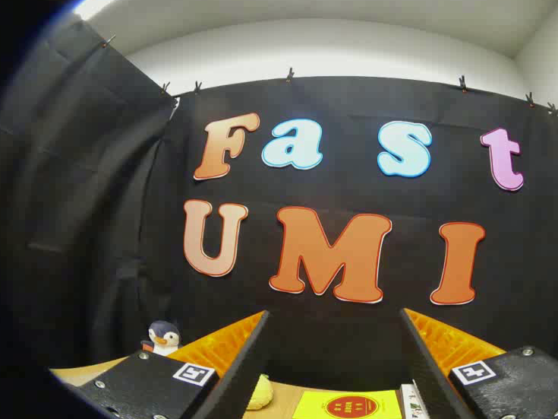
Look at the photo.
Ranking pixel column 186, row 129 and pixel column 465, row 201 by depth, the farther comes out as pixel column 186, row 129.
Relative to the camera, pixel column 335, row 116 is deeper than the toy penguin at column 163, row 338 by 24.7 centimetres.
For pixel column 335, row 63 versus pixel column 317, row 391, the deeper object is pixel column 335, row 63.
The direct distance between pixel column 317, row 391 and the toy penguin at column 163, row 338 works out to 49.5 centimetres.
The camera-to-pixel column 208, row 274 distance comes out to 83.6 centimetres.
